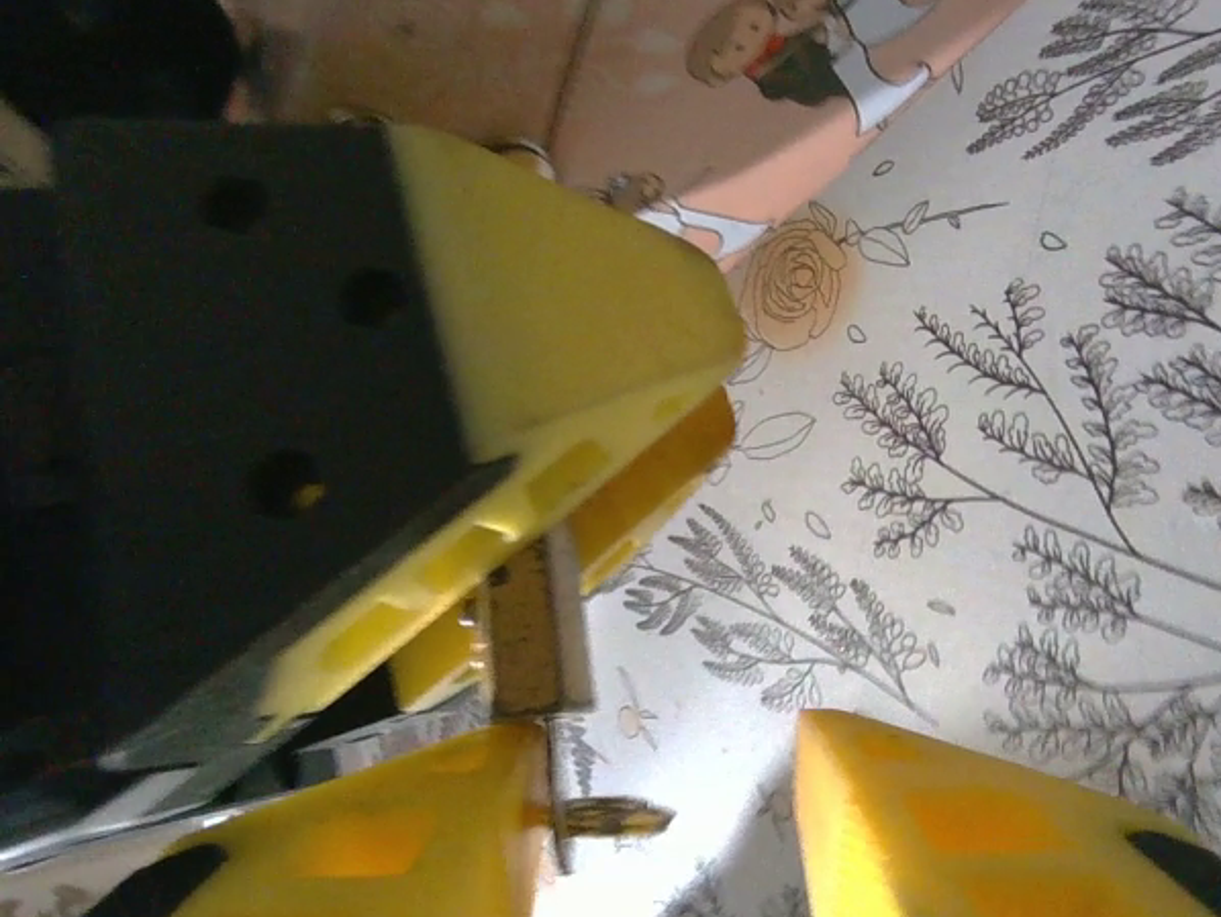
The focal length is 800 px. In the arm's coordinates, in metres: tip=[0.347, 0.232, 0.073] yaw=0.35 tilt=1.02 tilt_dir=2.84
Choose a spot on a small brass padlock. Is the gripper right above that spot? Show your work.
Small brass padlock: at (535, 623)
Going straight down, the gripper lands at: (961, 685)
Gap right in the image ~ 0.001 m
Gap up in the image ~ 0.017 m
Image right, in the arm's axes = (cos(yaw), sin(yaw)) = (cos(0.35), sin(0.35)) = (0.939, 0.343)
Image up, in the arm's axes = (-sin(yaw), cos(yaw)) = (-0.343, 0.939)
Move = gap right * image right + gap up * image up = 0.001 * (0.939, 0.343) + 0.017 * (-0.343, 0.939) = (-0.005, 0.016) m
New position = tip + move = (0.347, 0.232) + (-0.005, 0.016) = (0.342, 0.248) m
Length of the move = sqrt((-0.005)**2 + 0.016**2) = 0.017 m
Lined up (within 0.02 m)? 0.017 < 0.02, so yes
